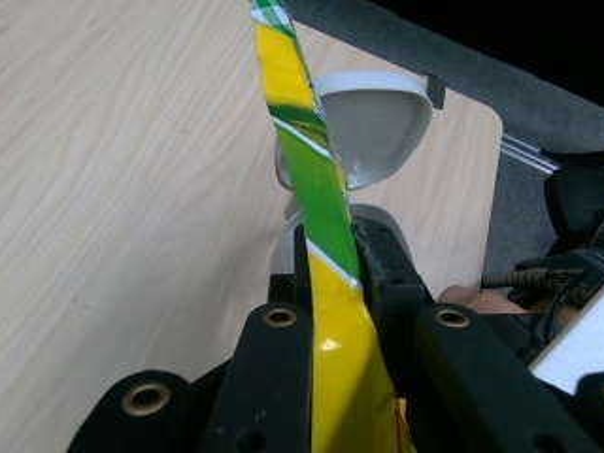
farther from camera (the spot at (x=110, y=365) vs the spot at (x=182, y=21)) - the spot at (x=182, y=21)
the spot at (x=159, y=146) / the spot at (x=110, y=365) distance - 180 millimetres
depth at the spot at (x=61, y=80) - 360 millimetres
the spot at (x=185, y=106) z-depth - 374 millimetres
